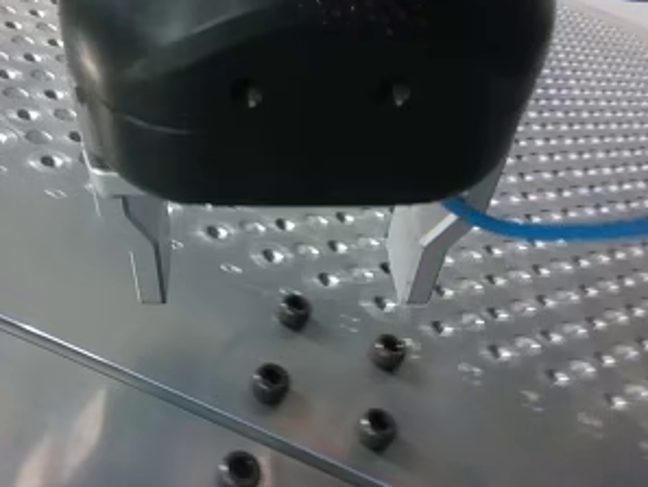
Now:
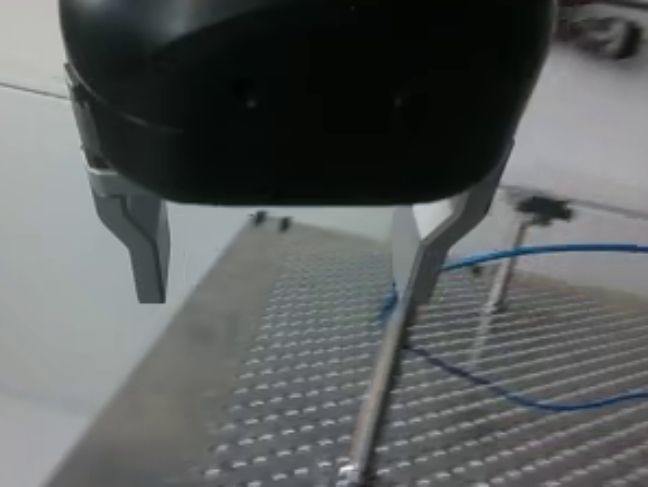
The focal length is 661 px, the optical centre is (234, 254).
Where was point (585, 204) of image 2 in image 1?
out of view
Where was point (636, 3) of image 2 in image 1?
out of view
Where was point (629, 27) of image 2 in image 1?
out of view
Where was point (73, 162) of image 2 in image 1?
out of view
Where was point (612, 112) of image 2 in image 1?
out of view
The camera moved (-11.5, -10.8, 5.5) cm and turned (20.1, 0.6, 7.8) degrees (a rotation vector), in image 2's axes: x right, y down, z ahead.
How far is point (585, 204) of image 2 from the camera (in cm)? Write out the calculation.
Same point in image 1: out of view, so can't triangulate
Estimated depth: about 113.5 cm
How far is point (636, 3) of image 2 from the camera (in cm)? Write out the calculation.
Same point in image 1: out of view, so can't triangulate
Estimated depth: about 122.9 cm
